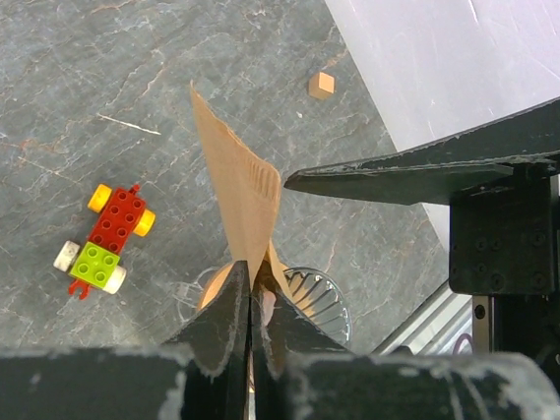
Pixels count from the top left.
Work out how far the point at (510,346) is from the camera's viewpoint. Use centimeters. about 16.9 cm
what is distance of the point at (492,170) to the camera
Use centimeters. about 13.9 cm
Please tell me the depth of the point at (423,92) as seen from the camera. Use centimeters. about 64.9 cm
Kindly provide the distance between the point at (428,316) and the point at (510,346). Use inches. about 19.7 in
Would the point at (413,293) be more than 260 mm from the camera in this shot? yes
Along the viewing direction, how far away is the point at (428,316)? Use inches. about 25.3 in
